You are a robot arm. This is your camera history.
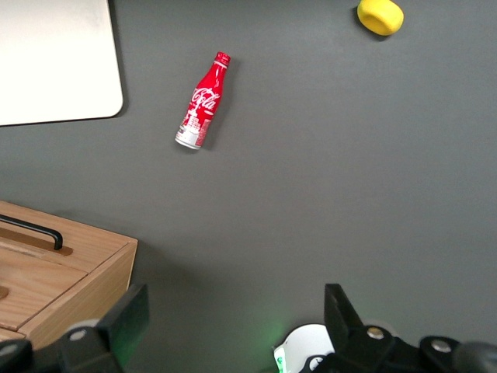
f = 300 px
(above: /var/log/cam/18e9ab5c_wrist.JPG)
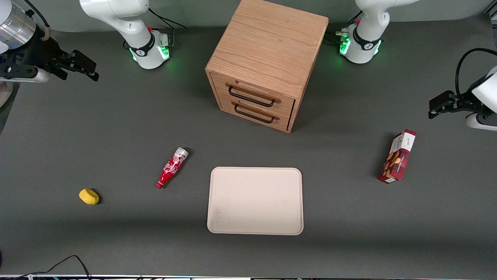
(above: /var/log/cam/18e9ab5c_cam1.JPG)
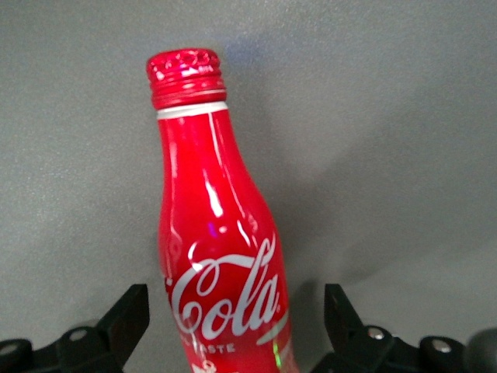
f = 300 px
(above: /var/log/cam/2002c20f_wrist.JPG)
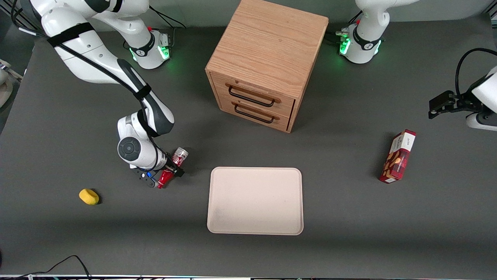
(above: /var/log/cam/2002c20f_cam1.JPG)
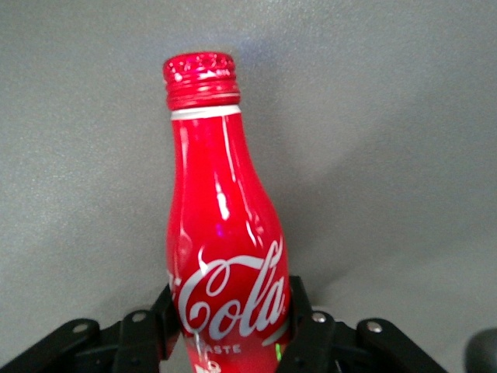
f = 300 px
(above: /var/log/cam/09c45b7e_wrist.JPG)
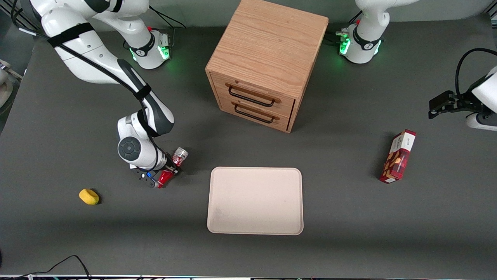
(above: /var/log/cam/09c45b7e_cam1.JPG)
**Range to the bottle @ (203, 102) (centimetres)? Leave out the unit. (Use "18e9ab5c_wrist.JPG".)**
55.6

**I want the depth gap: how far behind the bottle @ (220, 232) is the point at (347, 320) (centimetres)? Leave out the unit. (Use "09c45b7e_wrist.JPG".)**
6.2

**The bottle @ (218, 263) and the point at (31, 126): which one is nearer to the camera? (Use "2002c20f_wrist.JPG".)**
bottle @ (218, 263)

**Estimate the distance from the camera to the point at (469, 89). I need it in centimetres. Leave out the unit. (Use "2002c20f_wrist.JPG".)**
14.2

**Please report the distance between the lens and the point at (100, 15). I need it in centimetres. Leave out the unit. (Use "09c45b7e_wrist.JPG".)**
12.9

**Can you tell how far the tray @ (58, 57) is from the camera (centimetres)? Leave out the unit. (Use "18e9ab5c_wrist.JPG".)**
59.7

